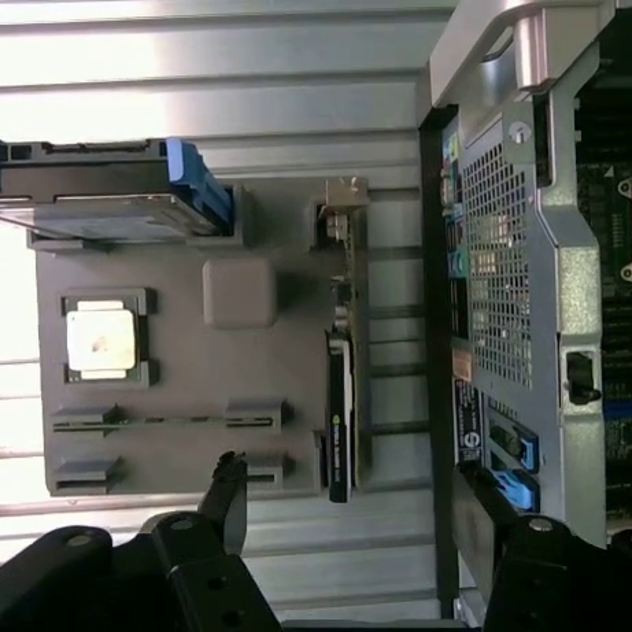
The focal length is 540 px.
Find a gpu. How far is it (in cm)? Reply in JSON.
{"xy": [342, 385], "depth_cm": 28.5}
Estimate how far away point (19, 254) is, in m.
0.358
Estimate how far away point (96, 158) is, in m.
0.206
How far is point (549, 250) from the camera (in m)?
0.204
